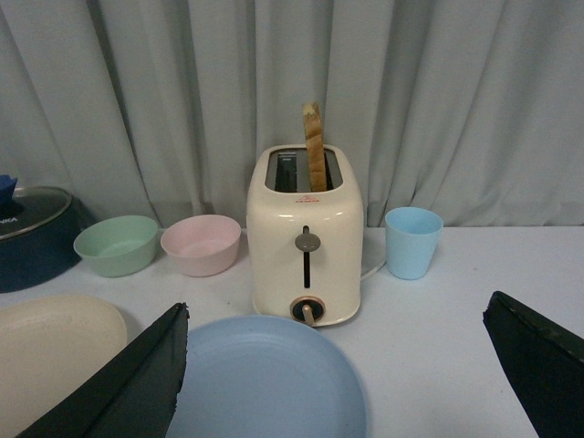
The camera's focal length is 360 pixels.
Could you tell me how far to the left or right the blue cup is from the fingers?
right: 5.8 inches
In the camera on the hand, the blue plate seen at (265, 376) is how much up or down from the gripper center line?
down: 10.0 inches
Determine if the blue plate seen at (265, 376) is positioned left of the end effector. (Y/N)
Y
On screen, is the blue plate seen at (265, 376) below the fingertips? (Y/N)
Y
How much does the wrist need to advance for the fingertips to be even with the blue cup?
12.7 inches
